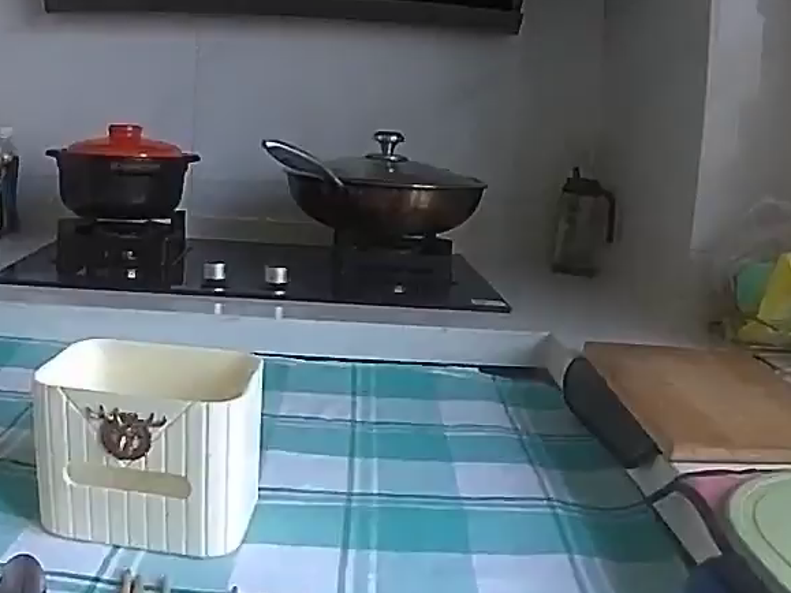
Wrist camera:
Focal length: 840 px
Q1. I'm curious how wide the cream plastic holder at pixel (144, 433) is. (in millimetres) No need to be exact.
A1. 167 mm

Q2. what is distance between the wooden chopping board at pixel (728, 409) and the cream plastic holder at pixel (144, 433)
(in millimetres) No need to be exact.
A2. 539 mm

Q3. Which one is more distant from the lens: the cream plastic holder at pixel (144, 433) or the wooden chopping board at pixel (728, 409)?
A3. the wooden chopping board

